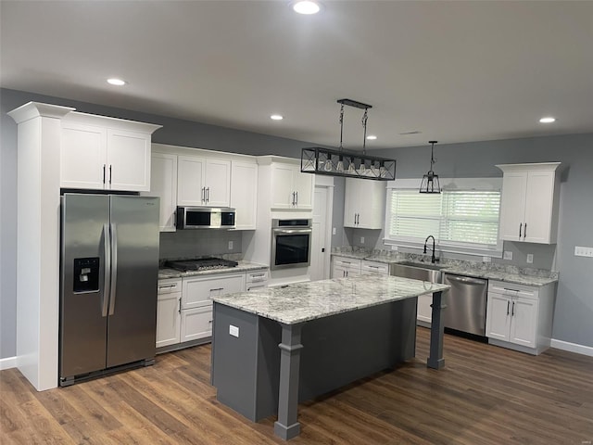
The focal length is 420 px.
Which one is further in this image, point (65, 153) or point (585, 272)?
point (585, 272)

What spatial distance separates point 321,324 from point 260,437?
1.04 metres

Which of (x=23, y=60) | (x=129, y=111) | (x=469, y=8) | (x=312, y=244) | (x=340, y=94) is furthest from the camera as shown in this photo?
(x=312, y=244)

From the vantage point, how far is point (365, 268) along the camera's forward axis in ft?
22.5

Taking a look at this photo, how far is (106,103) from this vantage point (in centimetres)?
443

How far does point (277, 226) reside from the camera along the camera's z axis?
5734mm

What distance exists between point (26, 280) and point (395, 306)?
3666 millimetres

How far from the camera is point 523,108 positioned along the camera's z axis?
13.0ft

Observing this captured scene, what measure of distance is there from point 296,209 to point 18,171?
3.31 metres

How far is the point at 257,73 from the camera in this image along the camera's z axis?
3193mm

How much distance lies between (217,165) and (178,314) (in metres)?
1.86

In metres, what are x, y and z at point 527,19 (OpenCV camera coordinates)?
(1.15, -1.01, 2.11)

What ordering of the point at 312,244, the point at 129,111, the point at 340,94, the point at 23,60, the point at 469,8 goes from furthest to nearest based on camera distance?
the point at 312,244 → the point at 129,111 → the point at 340,94 → the point at 23,60 → the point at 469,8

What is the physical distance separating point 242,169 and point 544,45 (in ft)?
12.5

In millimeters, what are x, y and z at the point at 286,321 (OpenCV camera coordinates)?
(-68, 689, 2965)

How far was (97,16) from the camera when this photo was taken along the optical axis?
7.42 ft

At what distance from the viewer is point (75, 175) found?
12.8 feet

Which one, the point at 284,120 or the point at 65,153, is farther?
the point at 284,120

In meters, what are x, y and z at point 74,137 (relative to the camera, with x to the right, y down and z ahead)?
(-2.04, -0.78, 3.90)

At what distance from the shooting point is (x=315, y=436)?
318cm

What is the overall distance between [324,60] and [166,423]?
9.58ft

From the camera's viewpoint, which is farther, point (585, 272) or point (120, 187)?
point (585, 272)

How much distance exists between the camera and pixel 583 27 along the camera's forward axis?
219 cm
